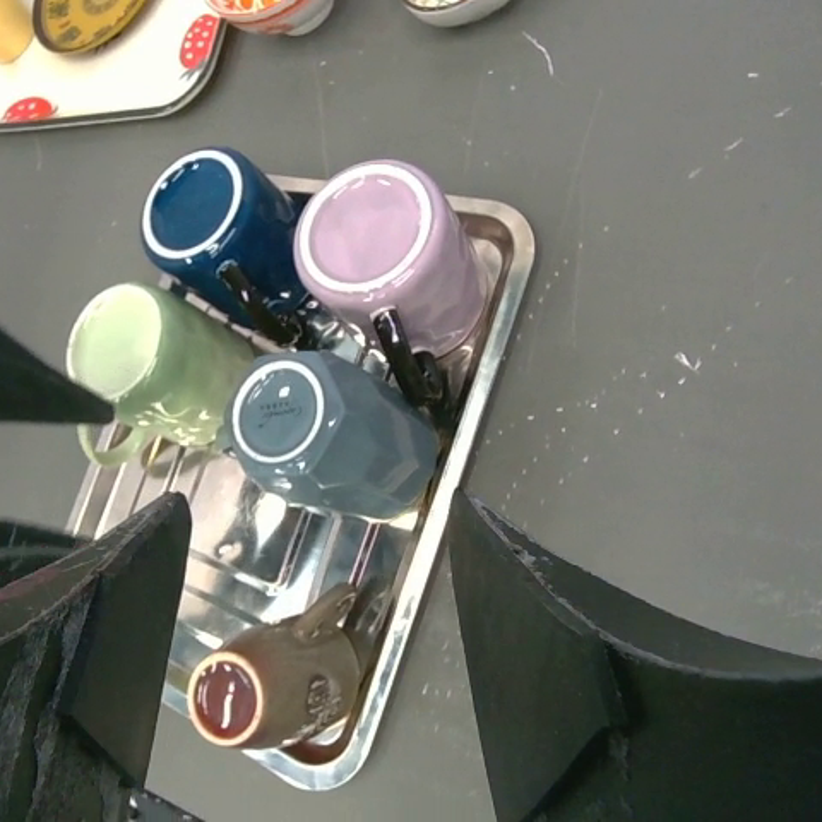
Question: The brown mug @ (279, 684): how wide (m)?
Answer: 0.061

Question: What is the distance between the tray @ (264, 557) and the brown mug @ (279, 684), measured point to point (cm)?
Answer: 11.2

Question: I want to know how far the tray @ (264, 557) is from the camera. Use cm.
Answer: 41.5

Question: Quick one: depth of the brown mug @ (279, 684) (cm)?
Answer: 31.1

